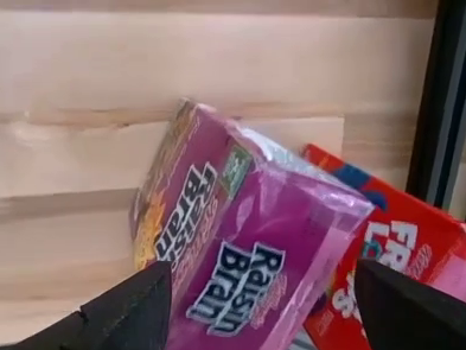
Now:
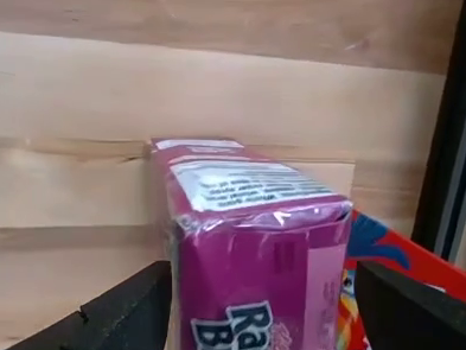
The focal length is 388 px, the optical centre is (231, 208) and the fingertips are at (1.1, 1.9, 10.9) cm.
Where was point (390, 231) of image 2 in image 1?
[375, 179]
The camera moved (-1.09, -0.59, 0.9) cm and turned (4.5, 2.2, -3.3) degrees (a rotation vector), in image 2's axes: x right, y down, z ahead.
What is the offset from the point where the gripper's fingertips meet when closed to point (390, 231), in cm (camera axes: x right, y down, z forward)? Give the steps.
Same point in image 1: (375, 179)
Lens distortion: small
Corrected for the turn = (375, 179) rotated by (-4.5, -2.2, 3.3) degrees = (359, 217)
Shift in x = 359 - 390 = -31 px
Pixels from centre = 359 - 231 = 128 px
Depth = (focal length × move right - pixels from centre × move ahead) / shift = (388 × (-1.09) - 128 × 0.9) / (-31) = (-422.92 - 115.2) / (-31) = -538.12 / (-31) = 17.4 cm
Right of the camera = (x - centre x) × depth / focal length = (390 - 231) × 17.4 / 388 = 7.1 cm
Down from the camera = (y - centre y) × depth / focal length = (231 - 208) × 17.4 / 388 = 1.0 cm
Offset = (right, down, depth) - fingertips = (7.1, 1.0, 17.4) - (1.1, 1.9, 10.9) = (6.0, -0.9, 6.5) cm
Would the fingertips close on that exact spot? no
